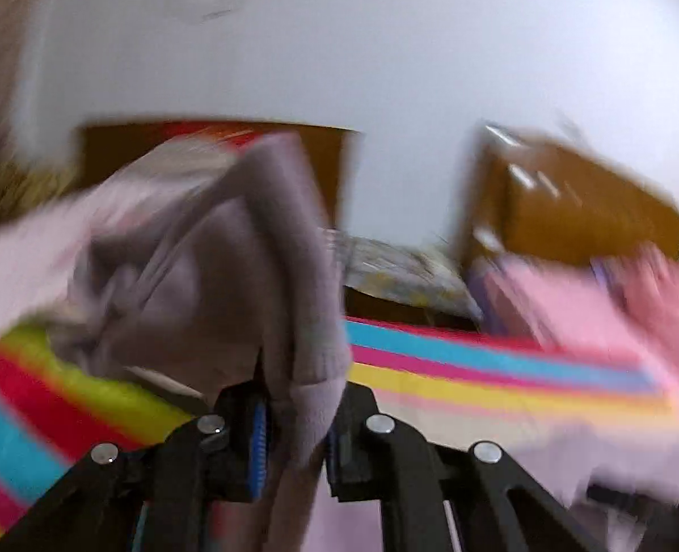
How far does the rainbow-striped sheet at (x=498, y=370) lie from the point of view of this shot, in cm? No need to be exact. 46cm.
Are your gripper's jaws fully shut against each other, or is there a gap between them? There is a gap between the jaws, so the gripper is partly open.
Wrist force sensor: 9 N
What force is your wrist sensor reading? 9 N
How far are the rainbow-striped sheet at (x=498, y=370) and the surface at (x=435, y=37) from each other, in cm? No need to be exact. 151cm.
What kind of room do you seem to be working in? You seem to be in a bedroom.
Say which is nearer to the lens: the surface at (x=294, y=366) or the surface at (x=560, y=191). The surface at (x=294, y=366).
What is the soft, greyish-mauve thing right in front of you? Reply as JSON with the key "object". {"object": "a piece of fabric"}
